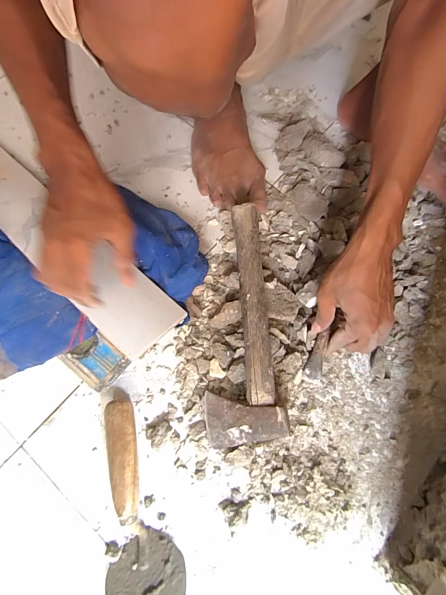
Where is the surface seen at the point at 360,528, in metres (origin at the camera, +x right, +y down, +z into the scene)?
(0.161, 0.270, 0.349)

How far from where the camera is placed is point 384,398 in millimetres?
388

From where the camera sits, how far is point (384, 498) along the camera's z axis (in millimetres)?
358

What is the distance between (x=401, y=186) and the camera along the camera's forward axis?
280 millimetres

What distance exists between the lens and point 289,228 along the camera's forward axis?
1.448ft

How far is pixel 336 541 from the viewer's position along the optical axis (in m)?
0.35

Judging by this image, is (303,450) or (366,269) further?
(303,450)

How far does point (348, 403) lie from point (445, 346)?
0.16 metres

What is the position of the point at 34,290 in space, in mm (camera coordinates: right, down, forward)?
(-229, -9, 362)

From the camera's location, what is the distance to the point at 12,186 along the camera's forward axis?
0.44 meters

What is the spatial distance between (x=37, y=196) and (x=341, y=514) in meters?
0.59

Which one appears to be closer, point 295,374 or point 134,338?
point 134,338

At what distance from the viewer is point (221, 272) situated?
0.43 meters

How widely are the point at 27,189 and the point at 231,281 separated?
33.3 centimetres

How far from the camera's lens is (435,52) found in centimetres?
25.4

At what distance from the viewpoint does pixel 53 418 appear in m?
0.38

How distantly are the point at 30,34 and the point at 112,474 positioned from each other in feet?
1.45

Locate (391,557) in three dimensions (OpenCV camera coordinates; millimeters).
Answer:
(192, 296, 339)

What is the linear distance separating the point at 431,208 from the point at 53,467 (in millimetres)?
628

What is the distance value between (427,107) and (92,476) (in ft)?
1.73

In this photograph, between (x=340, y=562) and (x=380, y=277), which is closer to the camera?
(x=380, y=277)
